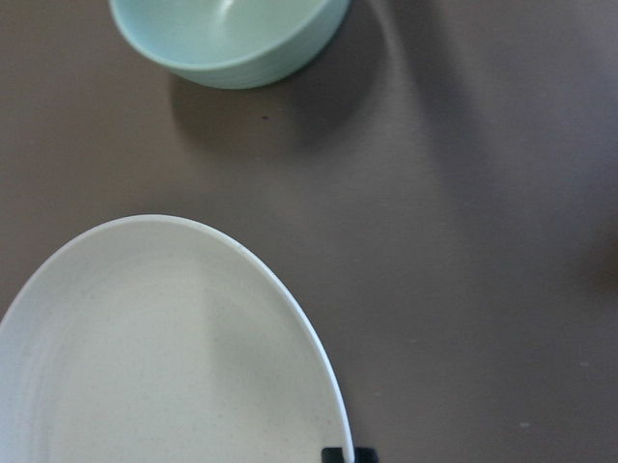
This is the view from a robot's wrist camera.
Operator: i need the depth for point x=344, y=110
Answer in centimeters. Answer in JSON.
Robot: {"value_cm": 25}
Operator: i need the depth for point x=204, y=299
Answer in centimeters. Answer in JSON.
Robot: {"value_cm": 22}
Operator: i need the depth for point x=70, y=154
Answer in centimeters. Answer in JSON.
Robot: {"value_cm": 29}
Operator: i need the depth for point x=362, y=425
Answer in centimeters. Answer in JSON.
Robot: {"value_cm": 21}
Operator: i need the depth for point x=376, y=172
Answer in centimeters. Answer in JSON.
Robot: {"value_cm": 24}
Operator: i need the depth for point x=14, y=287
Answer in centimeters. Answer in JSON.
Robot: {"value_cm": 28}
